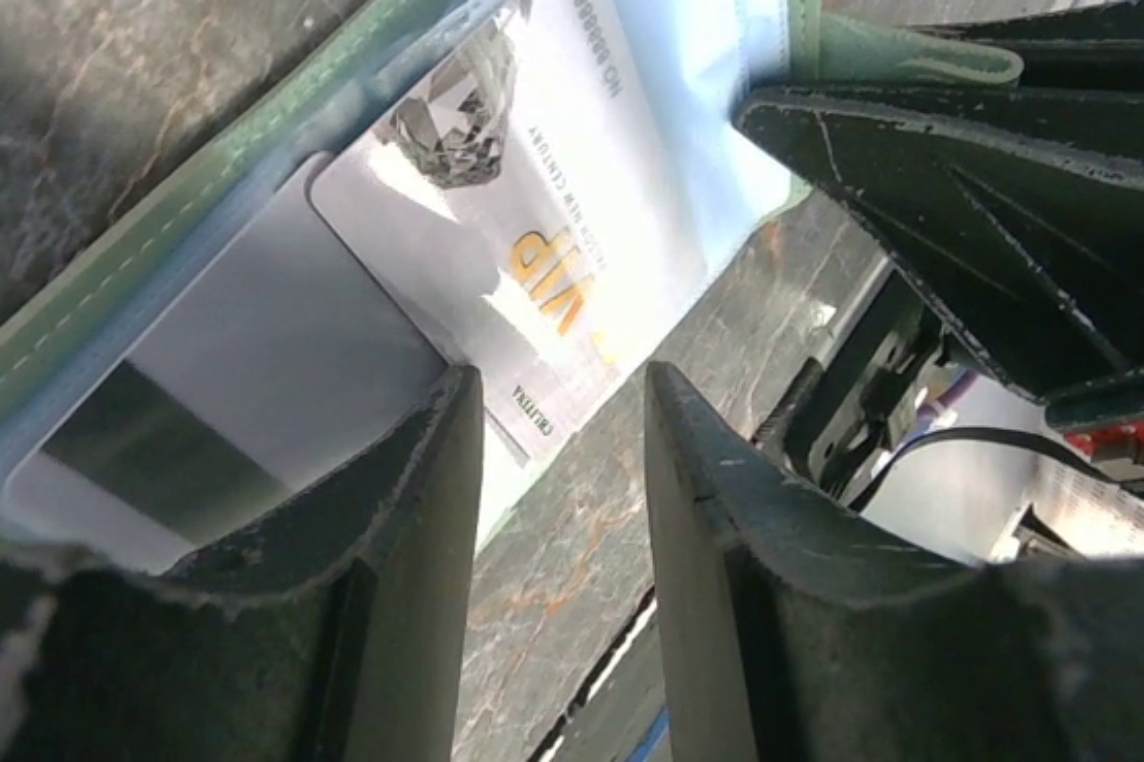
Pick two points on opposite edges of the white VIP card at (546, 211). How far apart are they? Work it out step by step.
Physical span ≈ 5.5 cm
Endpoints: (420, 327), (652, 115)
Span in pixels = sqrt((652 - 420)^2 + (327 - 115)^2) = 314 px
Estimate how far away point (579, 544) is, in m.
0.212
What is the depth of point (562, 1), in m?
0.132
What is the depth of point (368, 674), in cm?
6.4
